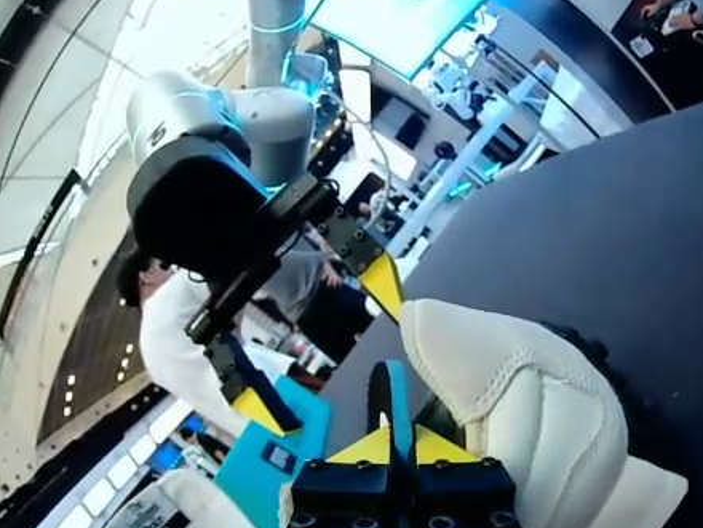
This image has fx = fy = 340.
<question>is the spot at column 601, row 496 behind the spot at column 133, row 338 depth-wise</question>
<answer>Nope.</answer>
<question>Looking at this photo, what's the depth of the spot at column 397, row 60?</question>
<answer>Approx. 119.2 cm.</answer>
<question>Please give distance of the spot at column 446, row 63 from the spot at column 617, row 351.</question>
<answer>Approx. 283.7 cm.</answer>
<question>Estimate the extra distance from the camera to the spot at column 446, row 63 compared with the spot at column 363, row 263.</question>
<answer>Approx. 216.2 cm.</answer>
<question>From where this photo was taken, how far away is the spot at column 198, row 72?</question>
<answer>Approx. 444.8 cm.</answer>
